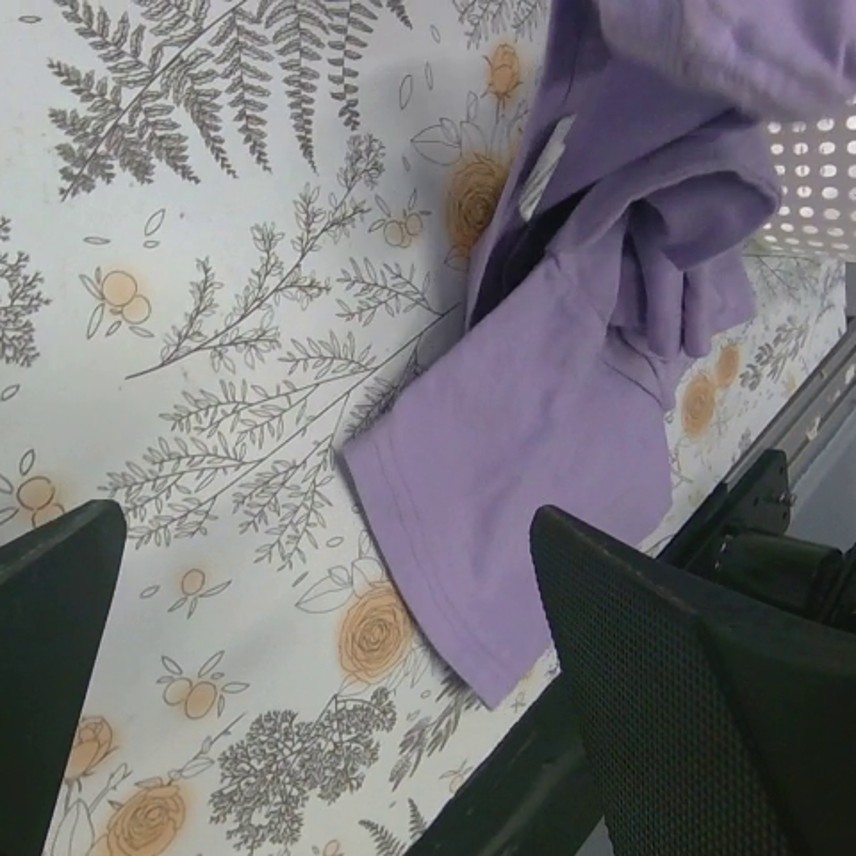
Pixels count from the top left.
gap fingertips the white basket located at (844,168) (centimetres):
35
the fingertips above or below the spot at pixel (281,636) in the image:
above
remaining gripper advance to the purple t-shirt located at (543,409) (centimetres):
13
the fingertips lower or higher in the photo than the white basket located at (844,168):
lower
